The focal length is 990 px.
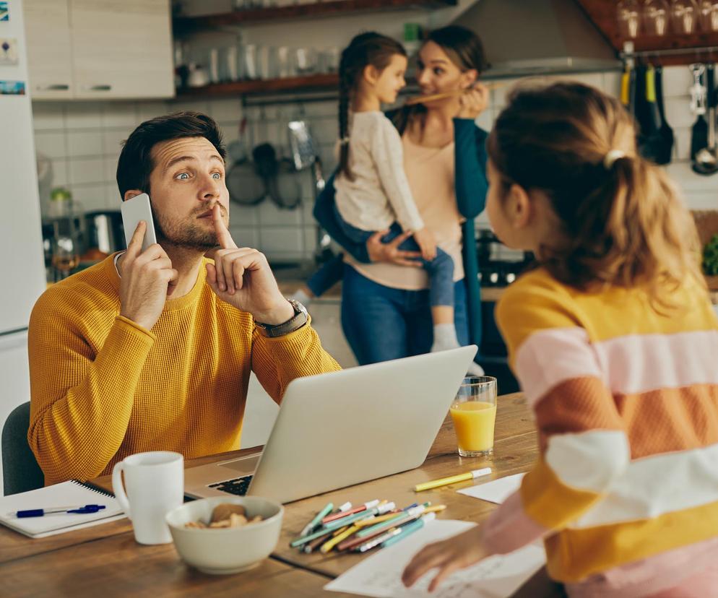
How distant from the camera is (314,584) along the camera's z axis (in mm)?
1032

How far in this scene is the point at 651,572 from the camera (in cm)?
94

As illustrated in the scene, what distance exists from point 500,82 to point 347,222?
960 millimetres

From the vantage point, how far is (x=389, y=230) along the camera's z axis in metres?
2.98

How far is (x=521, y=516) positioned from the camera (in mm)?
899

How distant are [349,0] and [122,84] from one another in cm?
100

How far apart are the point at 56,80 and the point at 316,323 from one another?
1401 mm

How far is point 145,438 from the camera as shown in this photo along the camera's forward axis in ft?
5.40

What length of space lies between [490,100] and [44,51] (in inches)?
67.5

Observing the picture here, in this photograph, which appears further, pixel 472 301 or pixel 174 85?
pixel 174 85

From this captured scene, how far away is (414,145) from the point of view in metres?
3.08

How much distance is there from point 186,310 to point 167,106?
313 centimetres

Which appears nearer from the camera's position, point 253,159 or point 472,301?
point 472,301

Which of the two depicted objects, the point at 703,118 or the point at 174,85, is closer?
the point at 703,118

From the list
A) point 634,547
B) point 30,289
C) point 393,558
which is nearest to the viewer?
point 634,547

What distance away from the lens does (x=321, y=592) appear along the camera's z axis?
1011 millimetres

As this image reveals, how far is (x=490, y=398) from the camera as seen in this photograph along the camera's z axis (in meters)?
1.54

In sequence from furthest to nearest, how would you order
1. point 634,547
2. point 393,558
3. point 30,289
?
1. point 30,289
2. point 393,558
3. point 634,547

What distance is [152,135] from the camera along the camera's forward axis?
1759 mm

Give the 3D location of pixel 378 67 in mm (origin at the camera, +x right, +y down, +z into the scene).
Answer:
(56, -683, 2934)

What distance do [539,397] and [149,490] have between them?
0.49 m

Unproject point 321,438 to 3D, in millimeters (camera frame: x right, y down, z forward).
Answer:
(-48, 177, 1259)

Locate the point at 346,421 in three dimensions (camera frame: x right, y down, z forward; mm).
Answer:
(-16, 156, 1271)
